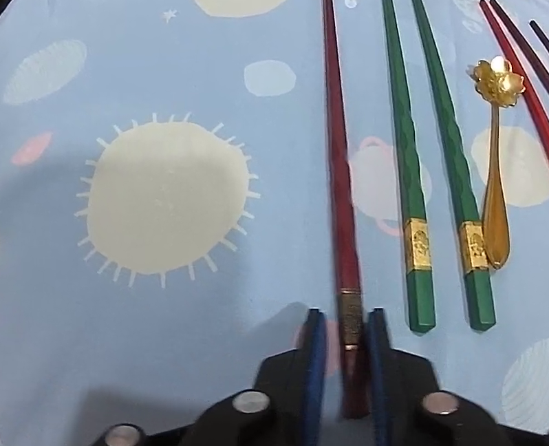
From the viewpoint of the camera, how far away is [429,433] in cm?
7.1

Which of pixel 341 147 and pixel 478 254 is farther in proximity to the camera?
pixel 341 147

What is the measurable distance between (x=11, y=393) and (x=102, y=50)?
6.26 inches

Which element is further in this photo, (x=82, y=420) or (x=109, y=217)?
(x=109, y=217)

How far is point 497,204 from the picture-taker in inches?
5.93

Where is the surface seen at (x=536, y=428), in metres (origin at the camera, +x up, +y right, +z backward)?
(-0.070, 0.083, -0.108)

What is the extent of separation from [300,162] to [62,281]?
9.7cm

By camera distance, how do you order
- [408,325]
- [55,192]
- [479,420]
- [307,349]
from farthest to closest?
[55,192], [408,325], [307,349], [479,420]

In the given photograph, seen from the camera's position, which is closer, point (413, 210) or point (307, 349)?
point (307, 349)

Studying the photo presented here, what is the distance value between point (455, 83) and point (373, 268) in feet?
0.37

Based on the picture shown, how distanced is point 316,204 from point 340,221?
0.01 meters

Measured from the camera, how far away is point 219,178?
0.500ft

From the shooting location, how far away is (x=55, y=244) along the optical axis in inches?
5.40

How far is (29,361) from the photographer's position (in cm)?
11.6

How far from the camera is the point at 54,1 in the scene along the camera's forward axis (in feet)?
0.71

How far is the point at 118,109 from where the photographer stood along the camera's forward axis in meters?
0.17

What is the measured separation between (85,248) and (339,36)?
15.5cm

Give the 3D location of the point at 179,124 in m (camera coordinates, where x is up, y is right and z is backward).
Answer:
(0.039, -0.039, -0.164)

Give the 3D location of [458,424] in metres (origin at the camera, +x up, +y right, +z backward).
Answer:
(-0.038, 0.033, -0.068)

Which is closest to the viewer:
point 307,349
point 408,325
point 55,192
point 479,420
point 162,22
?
point 479,420

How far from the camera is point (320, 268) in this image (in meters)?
0.14

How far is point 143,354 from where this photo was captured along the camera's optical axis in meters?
0.12

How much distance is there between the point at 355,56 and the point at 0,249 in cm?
17.8
